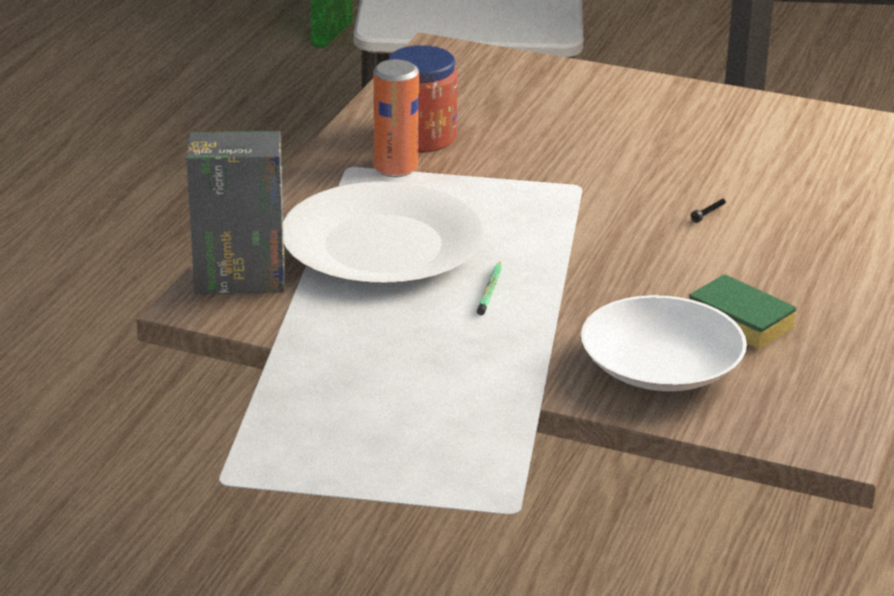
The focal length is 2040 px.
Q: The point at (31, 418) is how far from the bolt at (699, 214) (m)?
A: 1.6 m
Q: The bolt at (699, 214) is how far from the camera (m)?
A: 2.4 m
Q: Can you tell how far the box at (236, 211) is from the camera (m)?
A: 2.2 m
